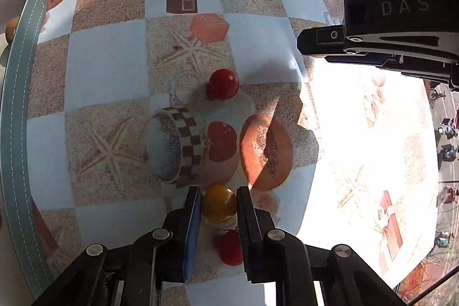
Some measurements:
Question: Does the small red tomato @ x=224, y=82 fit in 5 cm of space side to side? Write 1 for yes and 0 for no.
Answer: 1

